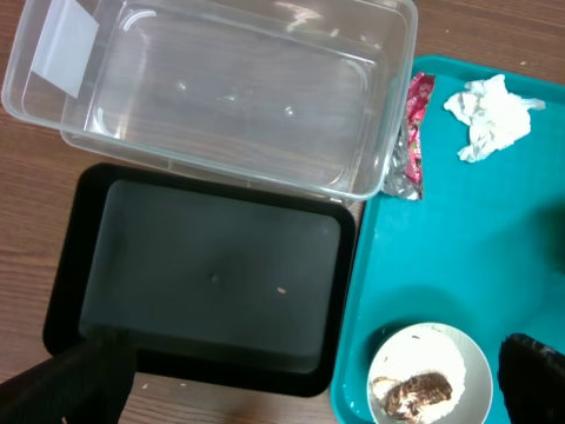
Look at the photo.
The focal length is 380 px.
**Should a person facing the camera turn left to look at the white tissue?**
yes

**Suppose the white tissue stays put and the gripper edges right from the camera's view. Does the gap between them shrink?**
yes

